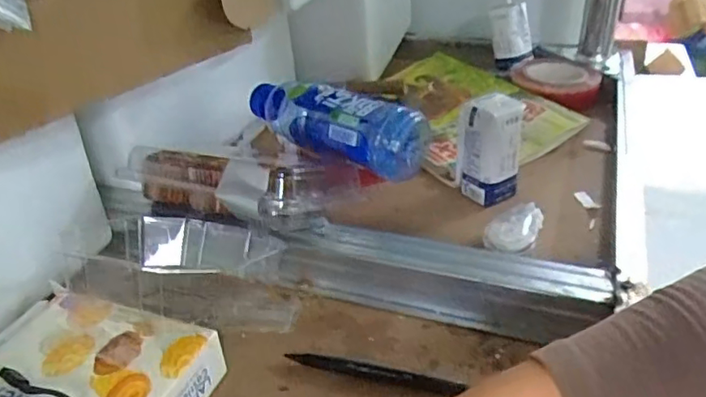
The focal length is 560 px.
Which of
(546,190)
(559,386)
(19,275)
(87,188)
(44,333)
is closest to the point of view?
(559,386)

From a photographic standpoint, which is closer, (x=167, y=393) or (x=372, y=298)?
(x=167, y=393)

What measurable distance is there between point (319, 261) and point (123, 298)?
154mm

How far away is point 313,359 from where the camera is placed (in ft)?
1.343

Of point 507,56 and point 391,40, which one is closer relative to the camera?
point 507,56

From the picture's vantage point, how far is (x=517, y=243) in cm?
48.6

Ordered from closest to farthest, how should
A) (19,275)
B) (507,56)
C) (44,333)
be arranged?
1. (44,333)
2. (19,275)
3. (507,56)

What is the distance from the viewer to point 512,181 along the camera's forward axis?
55.5 cm

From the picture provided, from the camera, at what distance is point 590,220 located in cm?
53.3

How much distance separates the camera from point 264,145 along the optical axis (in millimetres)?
684

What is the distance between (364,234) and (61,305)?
238 millimetres

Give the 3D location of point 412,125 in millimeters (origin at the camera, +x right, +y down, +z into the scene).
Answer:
(55, -66, 510)

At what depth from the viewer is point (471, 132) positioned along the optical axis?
52.8cm

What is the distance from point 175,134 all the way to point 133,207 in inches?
3.94

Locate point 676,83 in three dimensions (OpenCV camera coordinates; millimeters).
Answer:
(988, -353, 1698)

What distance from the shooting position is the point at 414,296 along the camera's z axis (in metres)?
0.445

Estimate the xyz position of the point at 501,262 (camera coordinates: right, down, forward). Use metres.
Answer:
(0.115, 0.049, 0.435)

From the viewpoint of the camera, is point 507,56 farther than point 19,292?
Yes

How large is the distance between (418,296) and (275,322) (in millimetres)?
115

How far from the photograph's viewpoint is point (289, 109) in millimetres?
554

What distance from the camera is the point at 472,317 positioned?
435 mm

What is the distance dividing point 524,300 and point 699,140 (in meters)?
1.644

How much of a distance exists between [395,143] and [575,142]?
26.3cm
